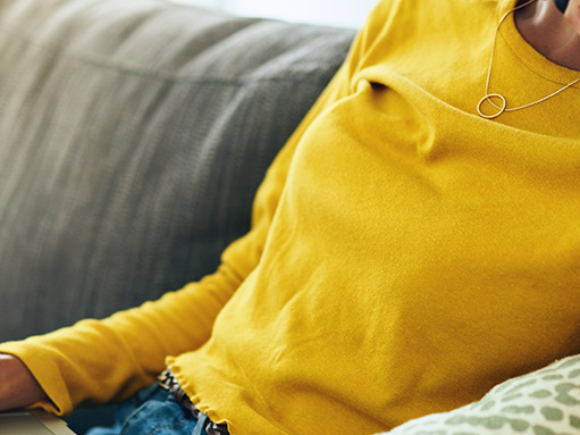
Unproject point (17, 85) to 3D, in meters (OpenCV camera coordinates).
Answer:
(-0.36, -0.17, 1.62)

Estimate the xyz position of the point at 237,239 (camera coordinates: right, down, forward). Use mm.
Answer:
(-57, 23, 1365)

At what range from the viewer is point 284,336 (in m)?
1.06

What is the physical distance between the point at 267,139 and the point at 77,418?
0.38 metres

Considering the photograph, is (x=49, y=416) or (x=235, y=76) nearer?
(x=49, y=416)

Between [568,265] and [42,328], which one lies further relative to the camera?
[42,328]

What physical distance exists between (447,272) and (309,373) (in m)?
0.15

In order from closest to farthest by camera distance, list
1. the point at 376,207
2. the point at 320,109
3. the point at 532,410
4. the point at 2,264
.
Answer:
the point at 532,410 < the point at 376,207 < the point at 320,109 < the point at 2,264

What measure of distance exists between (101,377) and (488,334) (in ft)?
1.30

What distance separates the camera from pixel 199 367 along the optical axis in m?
1.13

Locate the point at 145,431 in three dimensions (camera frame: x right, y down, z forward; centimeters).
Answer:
(-13, 19, 113)

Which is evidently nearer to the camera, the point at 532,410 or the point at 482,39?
the point at 532,410

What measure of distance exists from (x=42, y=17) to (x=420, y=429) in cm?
103

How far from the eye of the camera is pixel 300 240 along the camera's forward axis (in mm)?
1097

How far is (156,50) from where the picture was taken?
1.50 metres

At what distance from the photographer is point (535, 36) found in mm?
1083

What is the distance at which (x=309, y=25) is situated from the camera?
1.48 m

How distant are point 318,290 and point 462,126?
0.59ft

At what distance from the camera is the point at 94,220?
1.42 metres

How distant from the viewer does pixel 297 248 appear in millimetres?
1097

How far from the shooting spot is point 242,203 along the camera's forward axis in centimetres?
134

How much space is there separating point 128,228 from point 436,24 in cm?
43

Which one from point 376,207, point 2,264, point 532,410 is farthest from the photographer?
point 2,264
